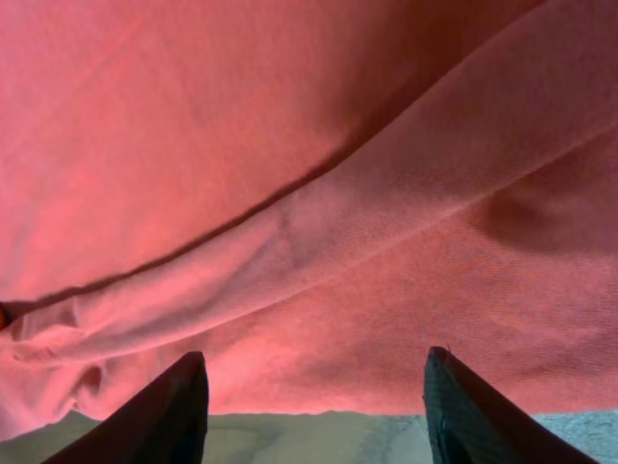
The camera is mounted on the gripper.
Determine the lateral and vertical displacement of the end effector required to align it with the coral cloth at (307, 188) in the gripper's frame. left 2 mm and up 23 mm
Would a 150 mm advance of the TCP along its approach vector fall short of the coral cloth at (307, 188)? no
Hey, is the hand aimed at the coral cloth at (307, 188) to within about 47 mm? yes
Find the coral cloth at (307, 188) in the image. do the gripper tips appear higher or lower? lower
